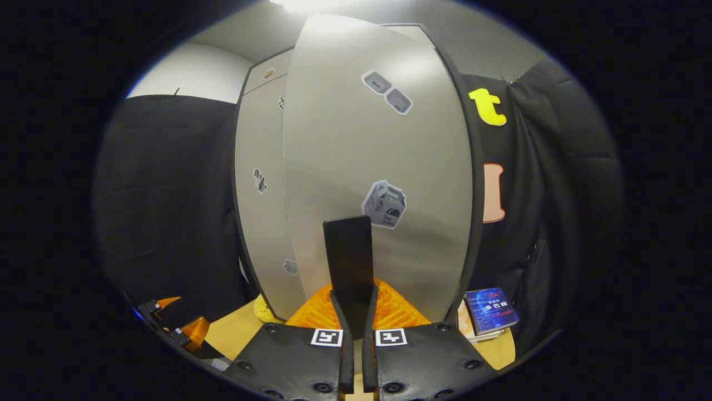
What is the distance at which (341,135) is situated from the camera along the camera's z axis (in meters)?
0.139

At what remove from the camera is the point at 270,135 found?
306 millimetres

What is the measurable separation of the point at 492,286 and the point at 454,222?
102.8cm

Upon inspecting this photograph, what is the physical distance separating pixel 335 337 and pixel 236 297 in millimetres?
1469

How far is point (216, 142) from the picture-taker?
90.2cm

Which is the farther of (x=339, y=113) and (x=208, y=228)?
(x=208, y=228)

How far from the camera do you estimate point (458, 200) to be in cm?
21.2

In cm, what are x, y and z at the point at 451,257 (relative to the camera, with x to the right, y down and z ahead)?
(14.1, 8.9, 23.1)

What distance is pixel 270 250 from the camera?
35.9 centimetres

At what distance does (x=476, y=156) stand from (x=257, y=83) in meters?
0.522

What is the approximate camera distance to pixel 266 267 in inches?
15.01

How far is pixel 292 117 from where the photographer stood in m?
0.134

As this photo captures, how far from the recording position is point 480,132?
0.701 meters

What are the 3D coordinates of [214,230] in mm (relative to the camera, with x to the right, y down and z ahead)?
(-994, 205, 936)

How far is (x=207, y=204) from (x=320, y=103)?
1284 millimetres

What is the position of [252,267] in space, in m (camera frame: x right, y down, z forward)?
(-0.287, 0.195, 0.401)

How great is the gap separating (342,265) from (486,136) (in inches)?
39.50

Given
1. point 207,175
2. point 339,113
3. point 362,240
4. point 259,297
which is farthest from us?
point 207,175

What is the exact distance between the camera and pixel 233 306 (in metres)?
0.880

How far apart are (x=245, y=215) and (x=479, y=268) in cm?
109.8

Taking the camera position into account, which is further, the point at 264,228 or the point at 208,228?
the point at 208,228

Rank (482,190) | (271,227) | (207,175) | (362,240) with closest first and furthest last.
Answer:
(362,240) → (482,190) → (271,227) → (207,175)
